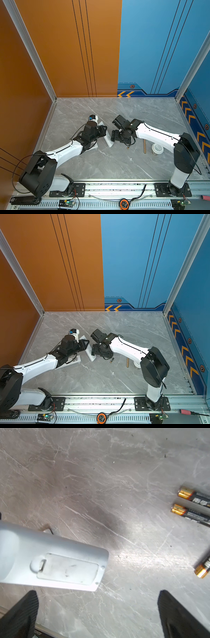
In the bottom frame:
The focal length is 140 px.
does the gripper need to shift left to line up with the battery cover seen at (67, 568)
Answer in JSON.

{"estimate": true}

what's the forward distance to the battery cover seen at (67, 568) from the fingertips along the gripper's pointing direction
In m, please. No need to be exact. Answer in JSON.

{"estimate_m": 0.04}

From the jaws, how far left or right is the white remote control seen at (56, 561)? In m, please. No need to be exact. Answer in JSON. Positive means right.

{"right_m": -0.04}

